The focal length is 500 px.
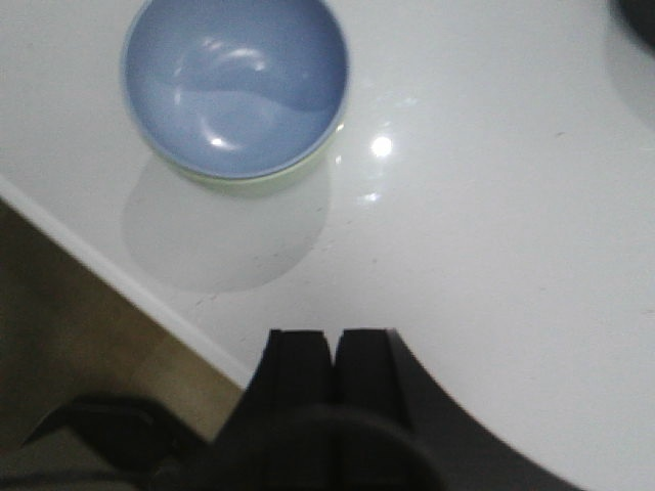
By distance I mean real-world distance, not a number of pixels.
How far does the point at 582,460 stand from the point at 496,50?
0.30 m

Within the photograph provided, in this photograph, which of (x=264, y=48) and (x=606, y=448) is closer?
(x=606, y=448)

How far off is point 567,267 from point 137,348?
899mm

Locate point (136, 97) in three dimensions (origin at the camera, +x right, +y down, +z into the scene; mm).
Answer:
(-113, -82, 305)

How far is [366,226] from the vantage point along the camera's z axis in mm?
345

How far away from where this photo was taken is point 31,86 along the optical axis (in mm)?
386

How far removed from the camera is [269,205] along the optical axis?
0.35 meters

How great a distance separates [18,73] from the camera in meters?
0.39

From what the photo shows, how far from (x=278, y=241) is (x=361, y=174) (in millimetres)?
78

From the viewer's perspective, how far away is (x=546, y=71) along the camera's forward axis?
39.9 centimetres

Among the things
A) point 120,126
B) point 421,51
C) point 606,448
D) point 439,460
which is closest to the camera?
point 439,460

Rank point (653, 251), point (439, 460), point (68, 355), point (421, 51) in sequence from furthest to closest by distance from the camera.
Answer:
point (68, 355) → point (421, 51) → point (653, 251) → point (439, 460)

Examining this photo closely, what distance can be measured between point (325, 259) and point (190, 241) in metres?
0.09

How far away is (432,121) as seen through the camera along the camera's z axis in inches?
14.94

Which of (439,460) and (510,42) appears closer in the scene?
(439,460)

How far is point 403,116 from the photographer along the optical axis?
1.249 ft

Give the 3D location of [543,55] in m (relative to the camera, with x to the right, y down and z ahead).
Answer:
(0.175, -0.142, 0.405)

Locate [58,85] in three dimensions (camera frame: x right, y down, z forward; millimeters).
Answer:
(-202, -113, 386)

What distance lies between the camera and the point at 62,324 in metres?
1.04

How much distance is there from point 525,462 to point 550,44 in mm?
414

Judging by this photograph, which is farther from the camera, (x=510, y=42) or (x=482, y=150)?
(x=510, y=42)

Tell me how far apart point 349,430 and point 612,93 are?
403 millimetres

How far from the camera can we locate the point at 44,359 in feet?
3.33
